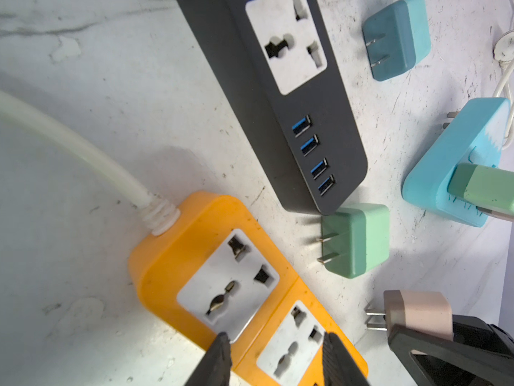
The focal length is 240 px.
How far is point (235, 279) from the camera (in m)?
0.10
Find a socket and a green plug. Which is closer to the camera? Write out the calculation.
Socket: pixel (263, 40), depth ≈ 9.8 cm
Green plug: pixel (501, 190), depth ≈ 17.9 cm
Depths: 9.8 < 17.9
Answer: socket
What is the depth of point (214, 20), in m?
0.10
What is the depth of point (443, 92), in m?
0.26
